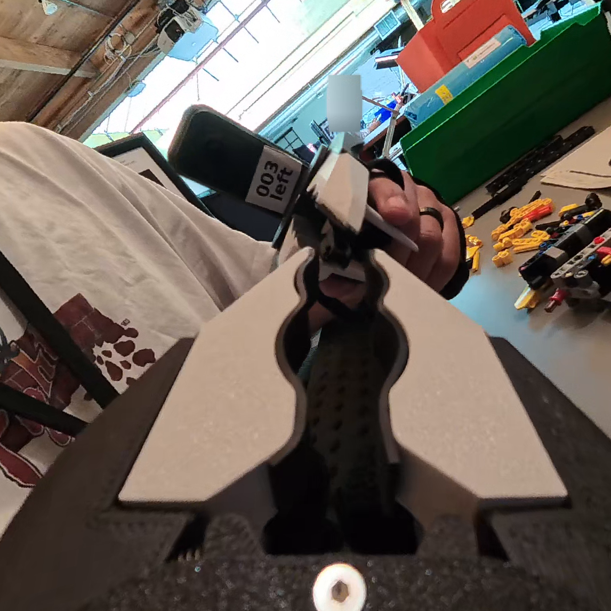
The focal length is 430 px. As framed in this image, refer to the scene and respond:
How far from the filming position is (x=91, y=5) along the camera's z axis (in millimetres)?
4478

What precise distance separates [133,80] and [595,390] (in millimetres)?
5976

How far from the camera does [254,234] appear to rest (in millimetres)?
1207

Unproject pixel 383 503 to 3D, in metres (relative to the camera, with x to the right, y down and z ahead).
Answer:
(0.041, 0.098, 0.212)

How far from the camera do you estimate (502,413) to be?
7.4 centimetres

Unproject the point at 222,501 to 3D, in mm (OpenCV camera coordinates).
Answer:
(-12, 29, 66)

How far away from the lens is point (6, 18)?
3962 millimetres

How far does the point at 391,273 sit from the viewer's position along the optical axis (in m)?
0.116

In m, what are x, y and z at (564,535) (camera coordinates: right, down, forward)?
(0.036, 0.032, 0.056)

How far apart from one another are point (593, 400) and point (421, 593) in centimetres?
19.2

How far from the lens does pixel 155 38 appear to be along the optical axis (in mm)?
4765

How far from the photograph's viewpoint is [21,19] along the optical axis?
4.080 metres

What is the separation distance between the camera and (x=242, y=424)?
7.7 cm

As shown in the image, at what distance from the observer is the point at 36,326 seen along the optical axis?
0.945ft

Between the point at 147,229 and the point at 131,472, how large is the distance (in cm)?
37.6
